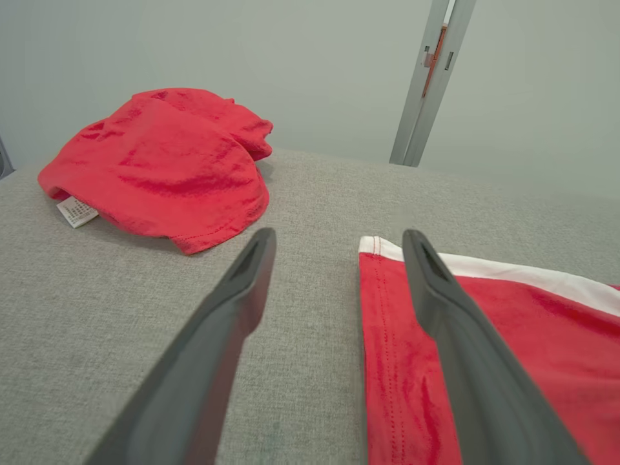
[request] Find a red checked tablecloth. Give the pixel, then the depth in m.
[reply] Red checked tablecloth not visible
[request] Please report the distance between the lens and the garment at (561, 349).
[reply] Approximately 0.197 m
